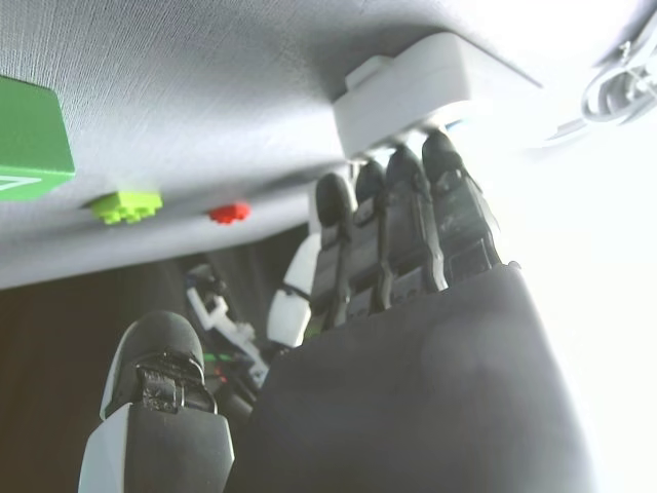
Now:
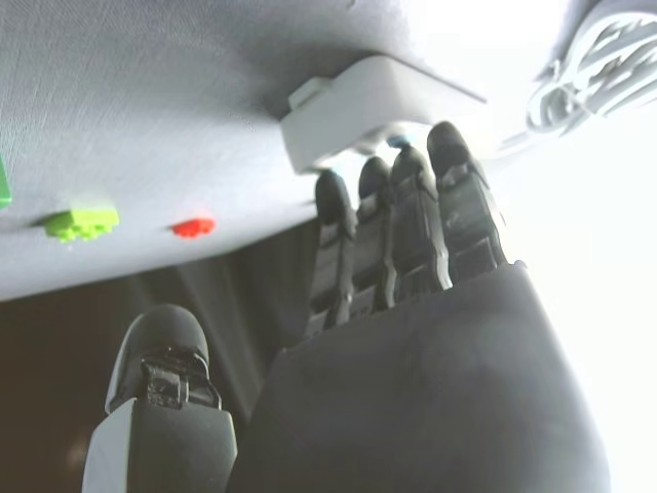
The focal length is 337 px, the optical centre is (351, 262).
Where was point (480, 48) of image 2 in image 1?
[550, 27]
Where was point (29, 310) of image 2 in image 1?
[68, 290]
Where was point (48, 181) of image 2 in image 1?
[102, 160]
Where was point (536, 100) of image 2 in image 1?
[596, 85]
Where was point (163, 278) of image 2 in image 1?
[194, 264]
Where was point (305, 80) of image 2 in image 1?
[366, 59]
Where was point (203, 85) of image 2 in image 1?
[265, 62]
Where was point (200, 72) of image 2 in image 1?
[265, 47]
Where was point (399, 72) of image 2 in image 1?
[463, 51]
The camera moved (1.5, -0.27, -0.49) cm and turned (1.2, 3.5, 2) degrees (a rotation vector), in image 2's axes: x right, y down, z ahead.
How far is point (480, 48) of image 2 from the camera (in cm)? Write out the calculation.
Match in image 1: (550, 27)
Lens distortion: small
Corrected for the turn = (550, 27) rotated by (-1.2, -3.5, -2) degrees = (513, 39)
Shift in x = 513 − 480 = 33 px
Pixels from centre = 513 − 351 = 162 px
Depth = (focal length × move right − pixels from centre × move ahead) / shift = (337 × 1.5 − 162 × (-0.49)) / 33 = (505.5 − (-79.38)) / 33 = 584.88 / 33 = 17.7 cm
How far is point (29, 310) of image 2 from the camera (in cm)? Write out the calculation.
Match in image 1: (68, 290)
Lens distortion: small
Corrected for the turn = (68, 290) rotated by (-1.2, -3.5, -2) degrees = (32, 310)
Shift in x = 32 − 29 = 3 px, too small to triangulate
Estimated depth ≈ 54.7 cm
